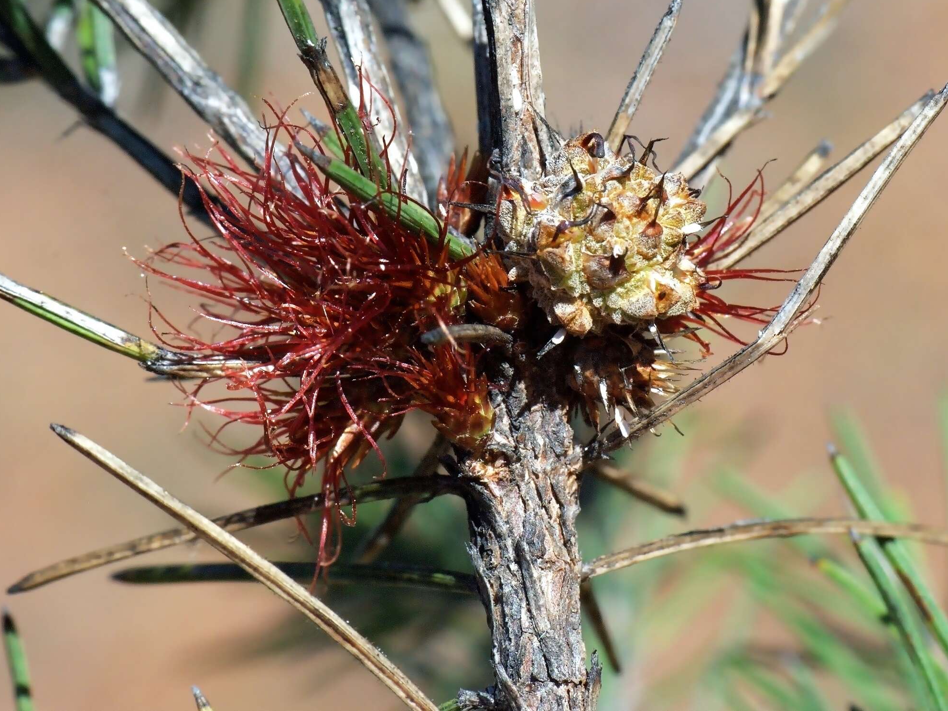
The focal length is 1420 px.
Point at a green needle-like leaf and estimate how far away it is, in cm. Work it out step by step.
Pixel: (391, 202)
Edge pixels: (293, 144), (473, 253)
Apparent size = √((473 - 293)² + (253 - 144)²) = 210 px
Actual size ≈ 1.1 cm
Distance from the camera = focal length × actual size / apparent size = 1420 × 1.1 / 210 = 7.4 cm
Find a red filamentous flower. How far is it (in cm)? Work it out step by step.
Pixel: (327, 316)
Edge pixels: (187, 173), (475, 445)
Apparent size = √((475 - 187)² + (445 - 173)²) = 396 px
Actual size ≈ 2.3 cm
Distance from the camera = focal length × actual size / apparent size = 1420 × 2.3 / 396 = 8.2 cm
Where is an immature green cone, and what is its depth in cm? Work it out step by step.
Pixel: (605, 239)
Edge pixels: (504, 184), (696, 288)
Apparent size = √((696 - 504)² + (288 - 184)²) = 218 px
Actual size ≈ 1.2 cm
Distance from the camera = focal length × actual size / apparent size = 1420 × 1.2 / 218 = 7.8 cm
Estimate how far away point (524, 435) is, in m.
0.08
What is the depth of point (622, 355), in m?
0.08
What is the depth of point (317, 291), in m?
0.08
